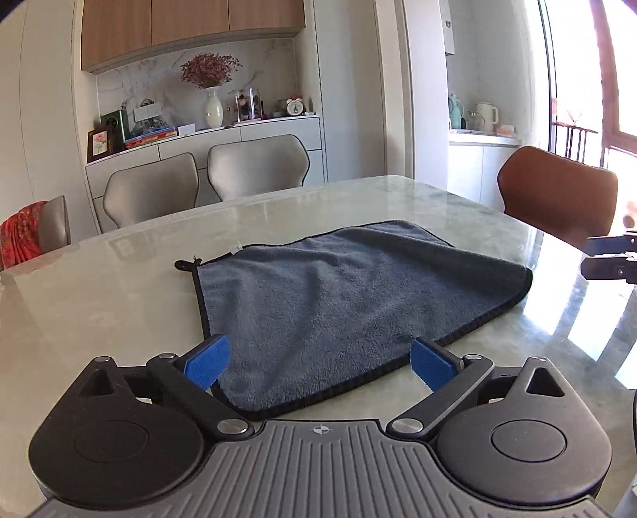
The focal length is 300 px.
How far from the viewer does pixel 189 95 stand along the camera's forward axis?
1.39 meters

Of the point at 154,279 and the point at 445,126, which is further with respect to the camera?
the point at 445,126

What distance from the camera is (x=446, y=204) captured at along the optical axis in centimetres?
58.9

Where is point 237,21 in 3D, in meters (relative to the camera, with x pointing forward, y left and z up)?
(1.092, 0.430, 1.266)

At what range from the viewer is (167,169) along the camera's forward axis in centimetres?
109.6

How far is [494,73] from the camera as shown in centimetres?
168.8

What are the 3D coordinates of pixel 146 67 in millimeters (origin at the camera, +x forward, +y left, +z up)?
(1204, 1007, 1160)

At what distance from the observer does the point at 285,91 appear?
1554 millimetres

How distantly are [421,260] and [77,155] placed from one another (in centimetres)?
157.0

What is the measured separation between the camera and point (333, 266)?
366 millimetres

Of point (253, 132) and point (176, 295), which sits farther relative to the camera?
point (253, 132)

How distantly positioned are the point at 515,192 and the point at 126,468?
3.509 feet

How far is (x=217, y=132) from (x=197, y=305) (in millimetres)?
1210

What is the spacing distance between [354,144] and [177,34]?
45.16 inches

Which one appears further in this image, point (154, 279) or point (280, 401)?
point (154, 279)

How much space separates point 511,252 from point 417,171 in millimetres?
1163

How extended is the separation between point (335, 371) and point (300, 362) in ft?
0.10

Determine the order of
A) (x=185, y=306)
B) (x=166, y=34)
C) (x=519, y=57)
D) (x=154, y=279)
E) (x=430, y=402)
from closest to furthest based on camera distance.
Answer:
(x=430, y=402) → (x=185, y=306) → (x=154, y=279) → (x=166, y=34) → (x=519, y=57)

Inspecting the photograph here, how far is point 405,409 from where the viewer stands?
0.19 meters

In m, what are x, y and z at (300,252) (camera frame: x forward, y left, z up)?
(0.399, 0.027, 0.021)

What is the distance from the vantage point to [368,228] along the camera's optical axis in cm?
44.1

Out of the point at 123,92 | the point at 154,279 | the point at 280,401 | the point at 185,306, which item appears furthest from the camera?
the point at 123,92

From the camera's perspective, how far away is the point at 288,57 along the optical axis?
147.2cm
